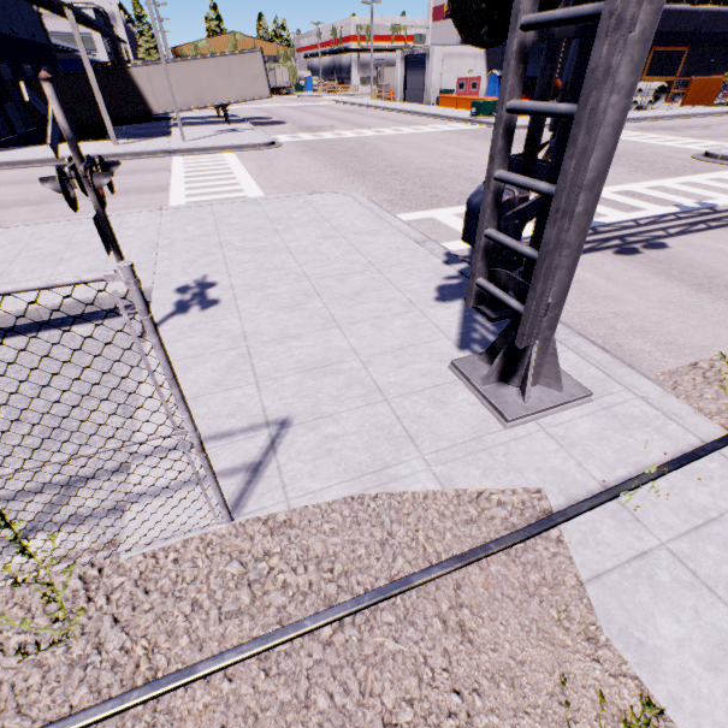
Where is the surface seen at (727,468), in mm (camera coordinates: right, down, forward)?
(3169, 914, 3357)

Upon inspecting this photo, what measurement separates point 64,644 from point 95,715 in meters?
0.53

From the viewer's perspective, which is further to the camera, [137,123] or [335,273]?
[137,123]

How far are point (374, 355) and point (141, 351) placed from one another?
307cm

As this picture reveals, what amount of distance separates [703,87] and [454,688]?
154ft

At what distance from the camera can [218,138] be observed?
21.9 metres

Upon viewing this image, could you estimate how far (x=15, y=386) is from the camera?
16.3 ft

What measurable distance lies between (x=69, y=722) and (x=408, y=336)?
173 inches

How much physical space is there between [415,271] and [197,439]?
5.25 metres

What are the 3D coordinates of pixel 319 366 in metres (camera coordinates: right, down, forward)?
(-0.54, 0.03, 4.63)

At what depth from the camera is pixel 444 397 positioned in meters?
4.15

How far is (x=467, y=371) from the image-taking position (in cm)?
435

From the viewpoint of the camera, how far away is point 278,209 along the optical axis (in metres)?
10.1

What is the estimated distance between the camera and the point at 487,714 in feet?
6.74

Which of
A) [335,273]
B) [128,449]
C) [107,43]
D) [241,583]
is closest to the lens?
[241,583]

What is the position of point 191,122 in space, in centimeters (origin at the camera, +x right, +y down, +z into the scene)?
(-1356, -1905, 3042)

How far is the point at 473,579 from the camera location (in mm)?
2609

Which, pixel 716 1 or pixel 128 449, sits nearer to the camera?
pixel 128 449

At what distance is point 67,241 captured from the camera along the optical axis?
8364mm

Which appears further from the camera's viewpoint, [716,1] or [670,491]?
[716,1]

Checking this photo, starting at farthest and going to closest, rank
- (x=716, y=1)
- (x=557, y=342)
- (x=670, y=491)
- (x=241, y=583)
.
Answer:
1. (x=716, y=1)
2. (x=557, y=342)
3. (x=670, y=491)
4. (x=241, y=583)

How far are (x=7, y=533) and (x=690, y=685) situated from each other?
4.90 meters

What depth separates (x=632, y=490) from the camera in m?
3.11
